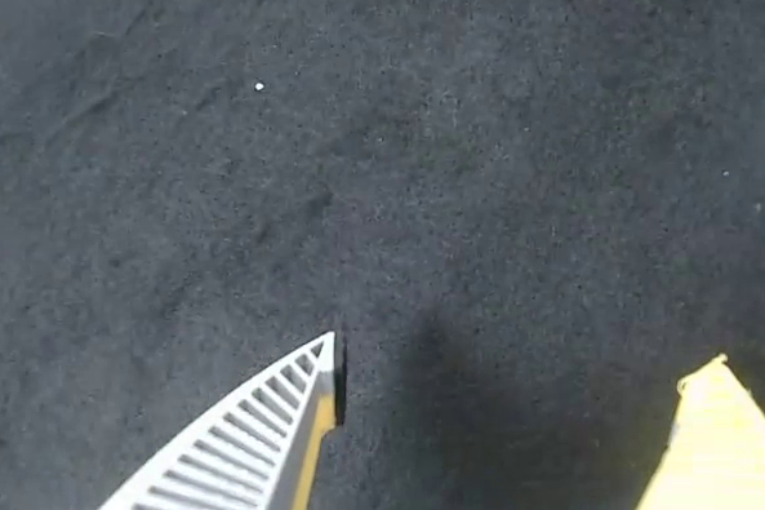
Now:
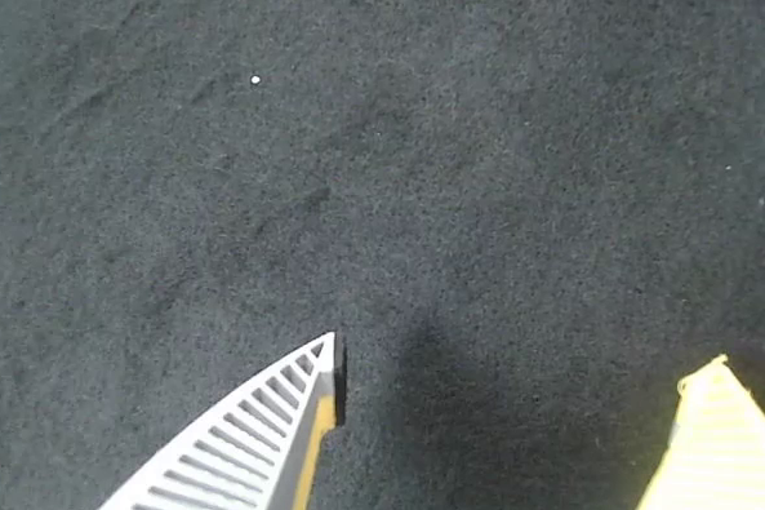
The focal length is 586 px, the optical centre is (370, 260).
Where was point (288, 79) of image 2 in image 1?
[291, 85]
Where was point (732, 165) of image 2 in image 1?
[729, 171]
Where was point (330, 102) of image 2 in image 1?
[333, 108]
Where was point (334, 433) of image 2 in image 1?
[336, 434]
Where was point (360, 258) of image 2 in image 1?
[362, 262]
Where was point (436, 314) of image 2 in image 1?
[437, 317]
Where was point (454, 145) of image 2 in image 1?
[455, 150]
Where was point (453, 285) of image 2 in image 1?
[454, 289]
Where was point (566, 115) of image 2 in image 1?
[566, 121]
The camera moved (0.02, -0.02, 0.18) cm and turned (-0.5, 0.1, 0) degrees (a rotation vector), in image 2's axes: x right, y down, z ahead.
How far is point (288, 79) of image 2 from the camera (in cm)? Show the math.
Same point in image 1: (291, 85)
Lens distortion: small
With the camera's turn undone = (291, 85) rotated by (0.5, -0.1, 0) degrees = (290, 79)
Shift in x = 290 - 288 = 2 px, too small to triangulate
Depth by eye: about 15.4 cm
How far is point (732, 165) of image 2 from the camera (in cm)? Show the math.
Same point in image 1: (729, 171)
Lens distortion: small
With the camera's turn undone = (729, 171) rotated by (0.5, -0.1, 0) degrees = (728, 166)
Shift in x = 728 - 732 = -4 px, too small to triangulate
Depth by eye: about 13.2 cm
